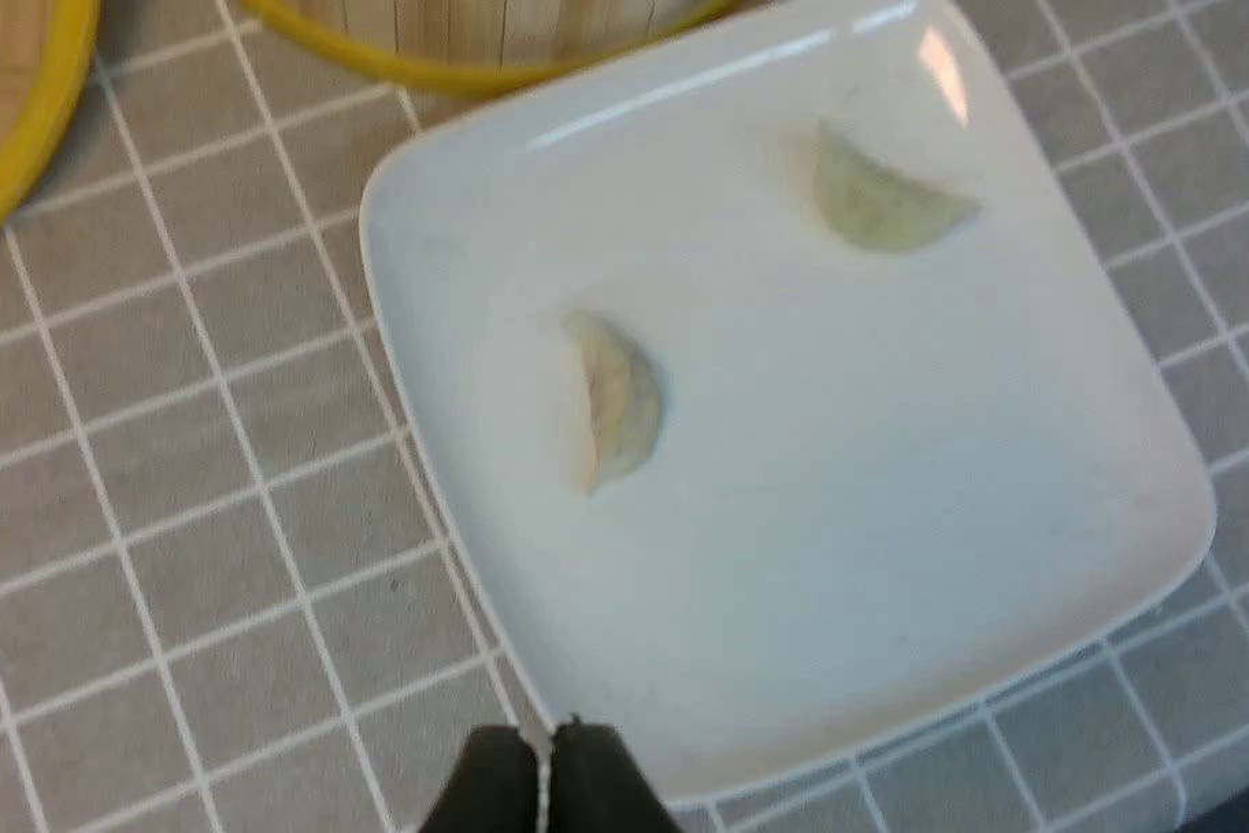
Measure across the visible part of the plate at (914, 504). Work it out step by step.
True size ≈ 24.3 cm
Edge pixels: (631, 57), (925, 719)
Apparent size = √((925 - 631)² + (719 - 57)²) = 724 px
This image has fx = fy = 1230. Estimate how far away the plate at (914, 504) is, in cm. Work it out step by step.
Distance = focal length × true size / apparent size = 1230 × 24.3 / 724 = 41.3 cm
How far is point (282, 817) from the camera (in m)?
0.378
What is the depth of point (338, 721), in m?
0.387
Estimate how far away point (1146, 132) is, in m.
0.458
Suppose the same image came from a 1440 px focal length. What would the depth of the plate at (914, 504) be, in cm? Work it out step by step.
Distance = focal length × true size / apparent size = 1440 × 24.3 / 724 = 48.3 cm
